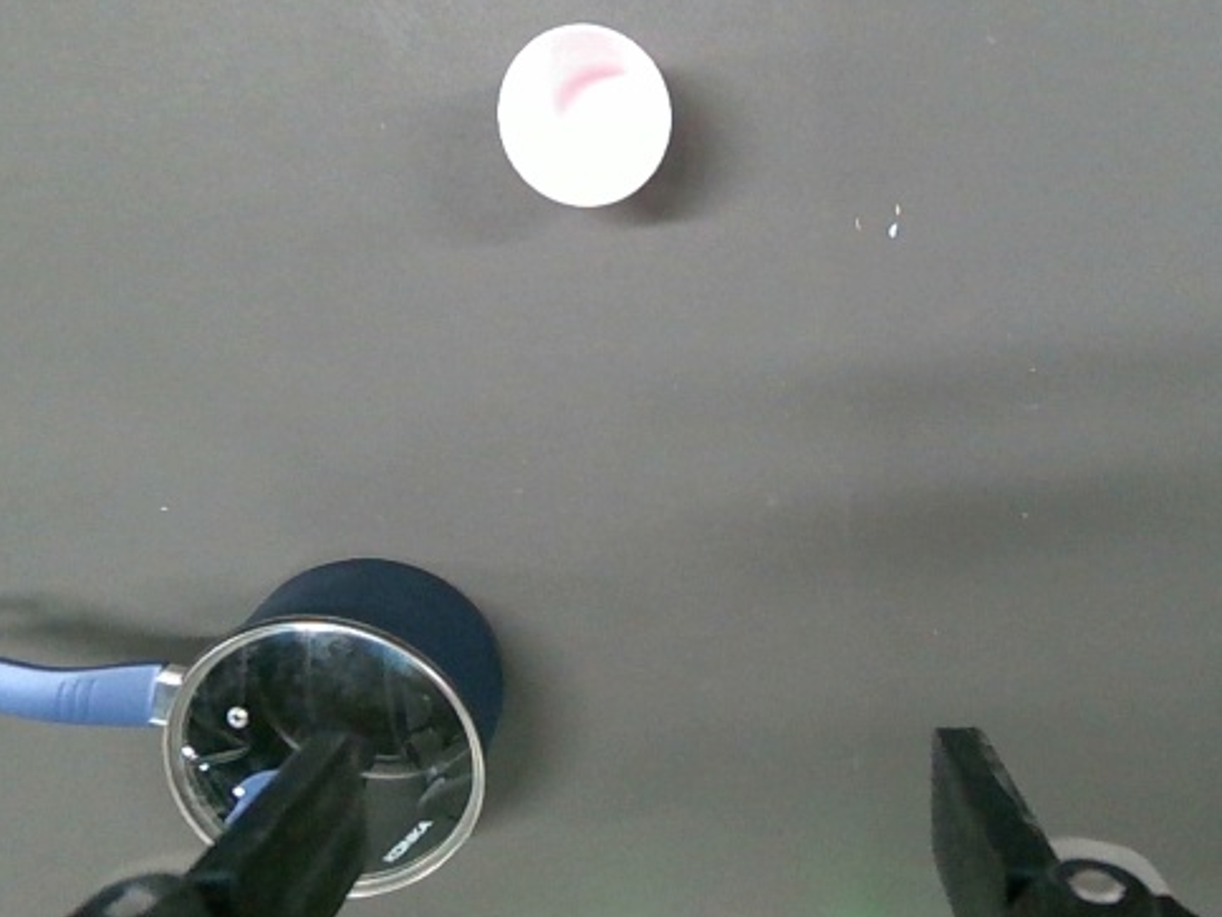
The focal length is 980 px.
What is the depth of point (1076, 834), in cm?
62.5
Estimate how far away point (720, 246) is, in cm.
52.2
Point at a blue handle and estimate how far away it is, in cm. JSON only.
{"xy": [23, 690], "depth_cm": 49.4}
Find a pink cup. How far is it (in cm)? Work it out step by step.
Location: (587, 117)
Edges: (521, 52), (648, 179)
Size in the image = √((648 - 521)² + (179 - 52)²) = 180 px
True size ≈ 8.4 cm
Distance from the camera = focal length · true size / size in the image = 980 · 8.4 / 180 = 45.7 cm
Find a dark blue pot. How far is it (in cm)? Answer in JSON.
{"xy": [417, 610], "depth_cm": 54.2}
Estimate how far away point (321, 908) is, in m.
0.133
